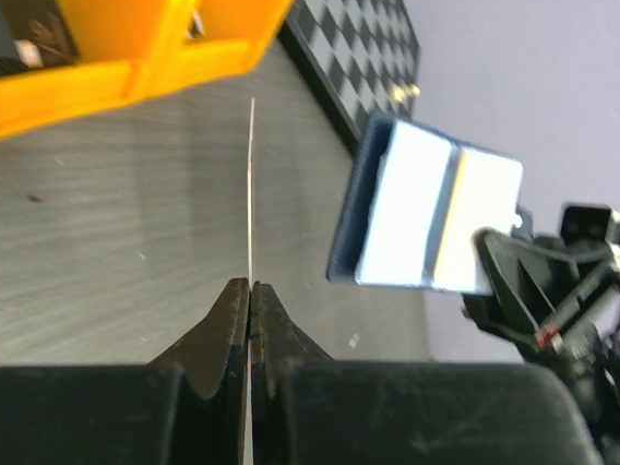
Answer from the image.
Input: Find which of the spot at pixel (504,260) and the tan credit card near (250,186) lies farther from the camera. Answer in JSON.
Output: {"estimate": "tan credit card near (250,186)"}
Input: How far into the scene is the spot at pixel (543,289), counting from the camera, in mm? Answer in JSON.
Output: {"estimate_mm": 357}
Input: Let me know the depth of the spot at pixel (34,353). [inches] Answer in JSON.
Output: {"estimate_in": 9.0}
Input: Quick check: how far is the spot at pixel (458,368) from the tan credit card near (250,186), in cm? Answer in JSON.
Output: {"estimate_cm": 37.5}
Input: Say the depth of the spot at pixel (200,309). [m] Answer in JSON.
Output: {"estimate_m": 0.340}
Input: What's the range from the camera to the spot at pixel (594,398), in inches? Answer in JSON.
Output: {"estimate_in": 15.5}
